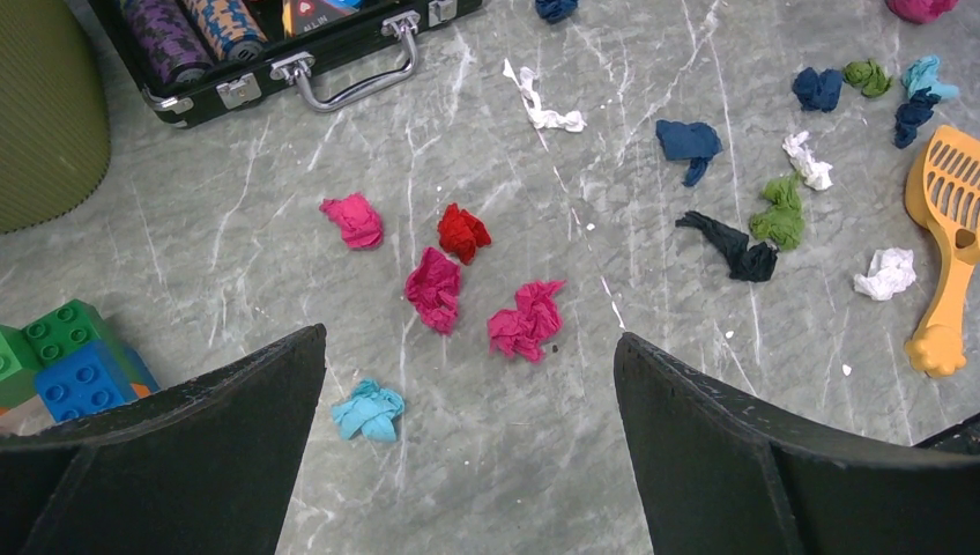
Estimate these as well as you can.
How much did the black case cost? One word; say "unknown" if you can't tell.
Unknown

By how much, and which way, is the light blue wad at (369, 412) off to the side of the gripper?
Left 7.2 centimeters.

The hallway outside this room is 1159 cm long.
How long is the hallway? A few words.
1159 cm

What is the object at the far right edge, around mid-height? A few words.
An orange slotted scoop

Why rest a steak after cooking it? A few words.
To keep it juicy

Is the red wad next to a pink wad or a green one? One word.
Pink

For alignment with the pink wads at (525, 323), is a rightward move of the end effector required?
Yes.

